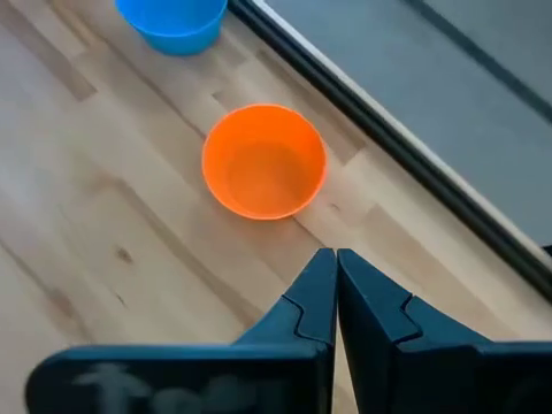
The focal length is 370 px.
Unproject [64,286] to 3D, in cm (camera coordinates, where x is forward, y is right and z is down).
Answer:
(36.9, -19.8, 7.5)

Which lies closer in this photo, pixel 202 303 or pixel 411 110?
pixel 202 303

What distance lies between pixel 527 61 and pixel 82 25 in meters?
1.86

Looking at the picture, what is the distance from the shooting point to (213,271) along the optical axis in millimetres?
376

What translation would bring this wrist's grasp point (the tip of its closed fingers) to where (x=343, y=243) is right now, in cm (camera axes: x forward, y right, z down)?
(28.1, 5.1, 2.0)

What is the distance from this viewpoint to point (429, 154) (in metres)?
0.41

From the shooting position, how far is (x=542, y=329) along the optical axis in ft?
1.20

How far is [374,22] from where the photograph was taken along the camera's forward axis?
5.397ft

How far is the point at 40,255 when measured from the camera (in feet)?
1.24

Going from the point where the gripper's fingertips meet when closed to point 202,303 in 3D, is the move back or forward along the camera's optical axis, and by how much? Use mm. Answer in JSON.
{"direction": "forward", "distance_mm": 260}

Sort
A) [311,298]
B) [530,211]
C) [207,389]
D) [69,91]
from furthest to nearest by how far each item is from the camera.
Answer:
[530,211], [69,91], [311,298], [207,389]

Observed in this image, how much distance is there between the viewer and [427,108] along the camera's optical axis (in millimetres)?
1517

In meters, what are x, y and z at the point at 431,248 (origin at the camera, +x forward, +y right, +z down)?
(0.389, 0.168, 0.045)

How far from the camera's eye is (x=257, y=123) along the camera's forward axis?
0.40m

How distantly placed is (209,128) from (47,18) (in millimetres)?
238

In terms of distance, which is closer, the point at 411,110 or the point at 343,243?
the point at 343,243

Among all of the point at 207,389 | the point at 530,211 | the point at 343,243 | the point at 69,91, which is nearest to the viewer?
the point at 207,389

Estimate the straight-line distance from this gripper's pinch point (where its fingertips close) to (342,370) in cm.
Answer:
28.3

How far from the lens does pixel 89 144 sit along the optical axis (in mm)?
412

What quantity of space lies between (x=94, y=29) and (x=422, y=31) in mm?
1591

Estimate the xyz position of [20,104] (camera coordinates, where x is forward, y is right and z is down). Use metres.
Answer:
(0.424, -0.274, -0.111)

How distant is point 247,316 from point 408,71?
1517mm

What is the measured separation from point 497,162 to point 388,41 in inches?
27.85

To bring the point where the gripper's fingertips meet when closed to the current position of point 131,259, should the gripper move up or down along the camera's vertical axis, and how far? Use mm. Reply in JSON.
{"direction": "down", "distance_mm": 33}

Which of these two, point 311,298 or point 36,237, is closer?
point 311,298

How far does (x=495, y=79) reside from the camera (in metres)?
1.58

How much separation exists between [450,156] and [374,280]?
154.5 cm
